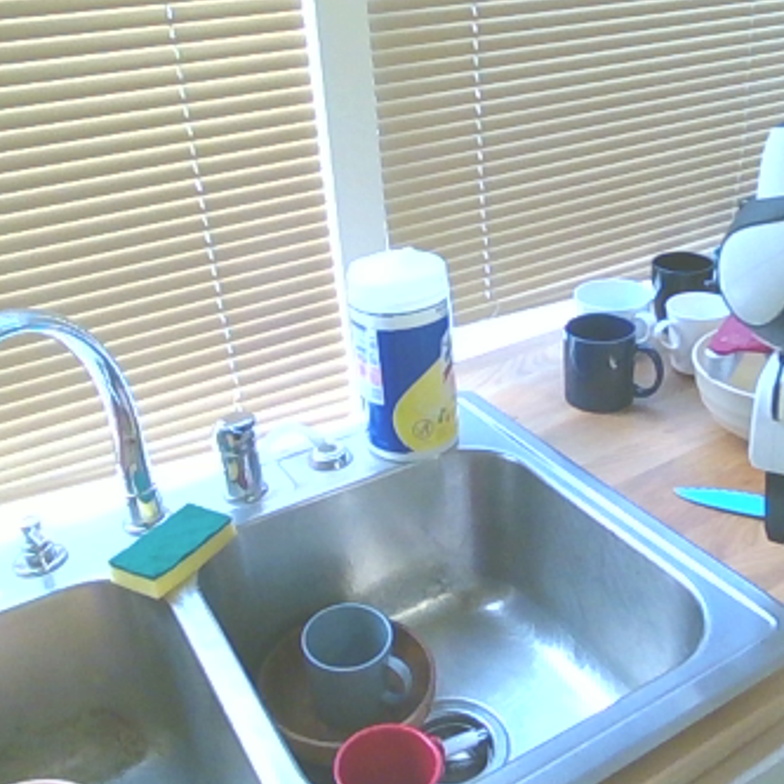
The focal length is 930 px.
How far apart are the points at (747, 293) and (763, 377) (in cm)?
12.5
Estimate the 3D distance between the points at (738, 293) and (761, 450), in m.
0.160
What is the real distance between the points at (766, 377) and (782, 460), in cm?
6.3
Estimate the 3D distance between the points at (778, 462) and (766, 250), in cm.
19.9
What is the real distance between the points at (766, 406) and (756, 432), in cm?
2.2
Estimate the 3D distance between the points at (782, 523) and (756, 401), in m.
0.142
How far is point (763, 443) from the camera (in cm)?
70.2
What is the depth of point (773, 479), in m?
0.755
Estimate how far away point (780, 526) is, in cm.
77.8
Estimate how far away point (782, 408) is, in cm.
68.8
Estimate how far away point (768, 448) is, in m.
0.701
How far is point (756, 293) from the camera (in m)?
0.592
